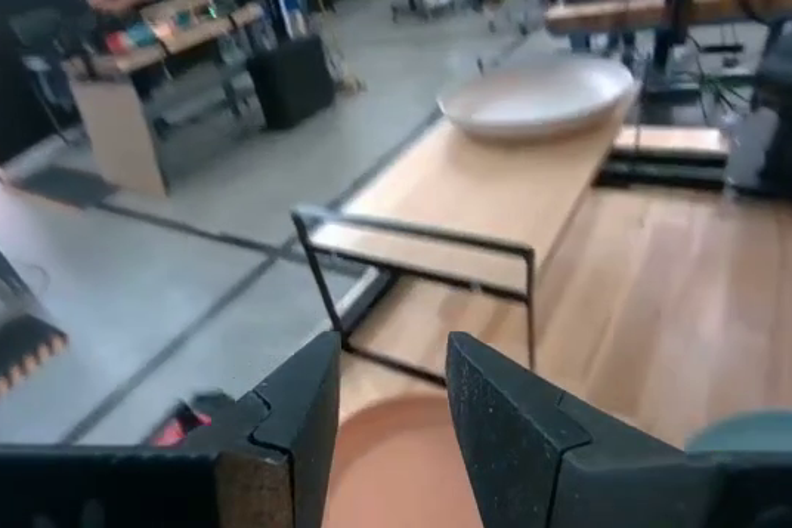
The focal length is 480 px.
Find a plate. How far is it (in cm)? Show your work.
Location: (538, 101)
Endpoints: (452, 121), (631, 76)
Apparent span = sqrt((631 - 452)**2 + (121 - 76)**2) = 185 px
Real span ~ 19.8 cm
Depth = focal length * real span / apparent span = 480 * 19.8 / 185 = 51.4 cm
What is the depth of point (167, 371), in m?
1.840
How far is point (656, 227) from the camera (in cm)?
56.9
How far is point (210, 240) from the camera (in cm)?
262.5
